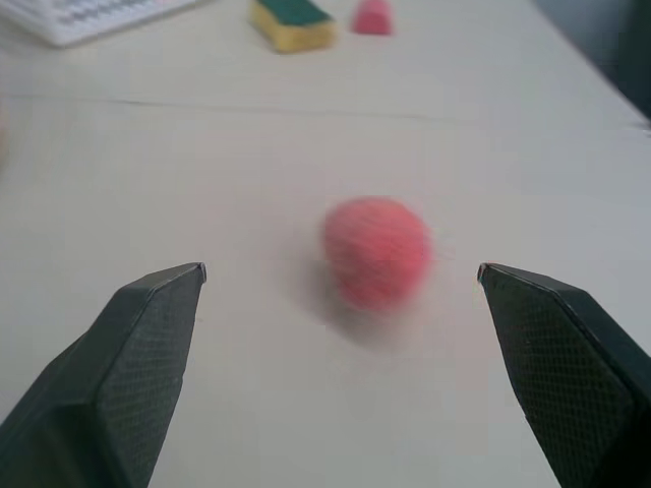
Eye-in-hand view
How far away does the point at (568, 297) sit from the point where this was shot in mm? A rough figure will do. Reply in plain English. Roughly 72 mm.
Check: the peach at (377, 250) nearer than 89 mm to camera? no
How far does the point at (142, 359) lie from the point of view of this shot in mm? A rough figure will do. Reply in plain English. It's about 66 mm away.
